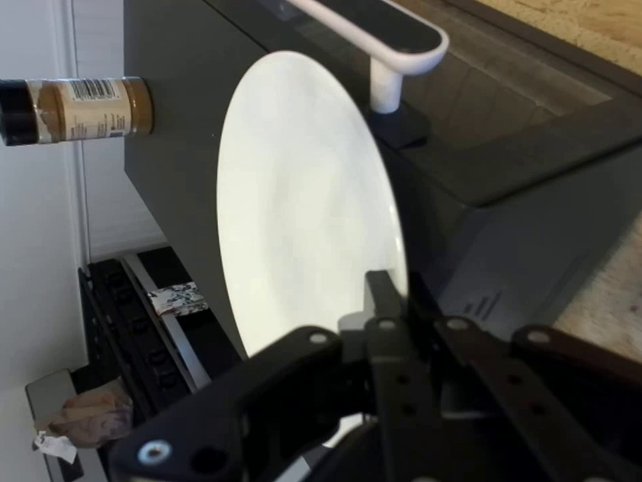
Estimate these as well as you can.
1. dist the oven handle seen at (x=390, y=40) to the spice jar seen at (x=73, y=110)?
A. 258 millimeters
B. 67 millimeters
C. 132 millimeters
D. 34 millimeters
A
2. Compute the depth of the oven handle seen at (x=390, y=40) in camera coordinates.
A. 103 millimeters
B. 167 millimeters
B
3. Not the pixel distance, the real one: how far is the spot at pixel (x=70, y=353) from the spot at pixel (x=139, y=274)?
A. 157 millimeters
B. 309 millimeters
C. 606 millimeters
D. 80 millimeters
C
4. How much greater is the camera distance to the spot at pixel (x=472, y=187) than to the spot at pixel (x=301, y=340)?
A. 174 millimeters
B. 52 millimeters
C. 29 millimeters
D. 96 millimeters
B
